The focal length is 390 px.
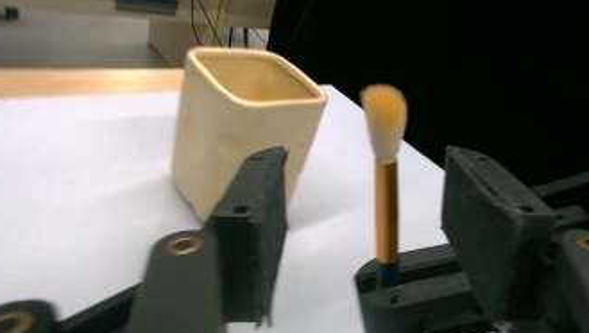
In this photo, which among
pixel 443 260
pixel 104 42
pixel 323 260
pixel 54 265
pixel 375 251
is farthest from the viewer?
pixel 104 42

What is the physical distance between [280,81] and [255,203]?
239 mm

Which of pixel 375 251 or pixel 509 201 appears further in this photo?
pixel 375 251

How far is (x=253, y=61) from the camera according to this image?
0.995ft

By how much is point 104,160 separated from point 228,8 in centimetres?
135.5

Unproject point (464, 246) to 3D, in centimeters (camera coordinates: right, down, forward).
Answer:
(4.0, 1.9, 8.8)

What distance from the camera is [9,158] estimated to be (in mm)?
296

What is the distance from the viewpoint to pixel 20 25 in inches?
68.42

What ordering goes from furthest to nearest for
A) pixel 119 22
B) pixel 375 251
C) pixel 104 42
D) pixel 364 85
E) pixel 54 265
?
pixel 119 22 → pixel 104 42 → pixel 364 85 → pixel 375 251 → pixel 54 265

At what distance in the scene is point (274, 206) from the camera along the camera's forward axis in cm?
9.3

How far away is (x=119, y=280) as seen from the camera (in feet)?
0.784

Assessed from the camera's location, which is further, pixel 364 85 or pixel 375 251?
pixel 364 85

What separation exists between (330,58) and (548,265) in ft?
4.468

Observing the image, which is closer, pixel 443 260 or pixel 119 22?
pixel 443 260

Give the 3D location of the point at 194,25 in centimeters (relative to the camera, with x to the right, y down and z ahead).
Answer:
(-38.4, -54.4, 152.0)

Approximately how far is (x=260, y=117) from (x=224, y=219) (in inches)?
6.50

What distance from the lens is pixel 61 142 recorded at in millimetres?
325

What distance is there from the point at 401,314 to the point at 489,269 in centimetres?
5.0

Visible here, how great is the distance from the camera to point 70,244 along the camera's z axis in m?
0.250

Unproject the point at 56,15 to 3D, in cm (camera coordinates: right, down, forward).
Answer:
(-113.8, -72.8, 193.2)

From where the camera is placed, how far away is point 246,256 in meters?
0.078

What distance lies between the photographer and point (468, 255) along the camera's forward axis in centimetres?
8.6

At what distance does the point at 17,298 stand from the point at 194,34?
1.533 m
